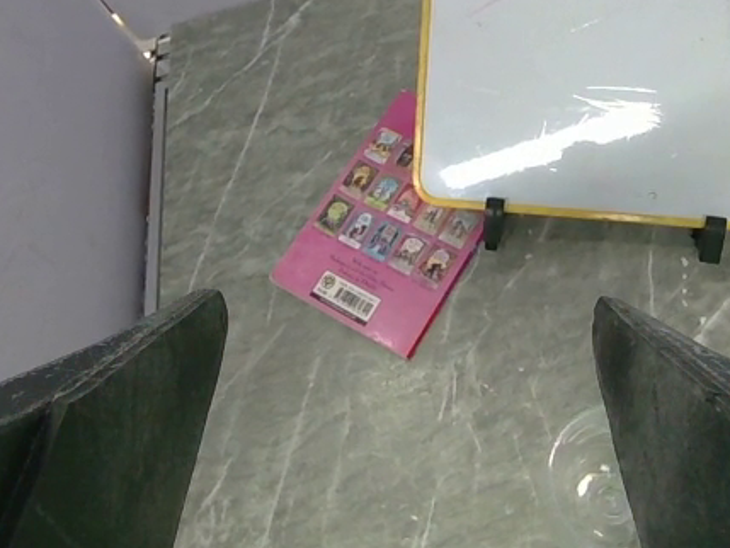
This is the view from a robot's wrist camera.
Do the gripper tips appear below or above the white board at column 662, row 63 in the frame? In the frame, the gripper tips are below the white board at column 662, row 63.
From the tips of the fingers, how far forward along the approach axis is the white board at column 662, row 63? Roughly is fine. About 29 centimetres.
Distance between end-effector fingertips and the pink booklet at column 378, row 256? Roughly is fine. 36 centimetres from the fingertips.
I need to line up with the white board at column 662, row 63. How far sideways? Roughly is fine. Approximately 16 centimetres right.
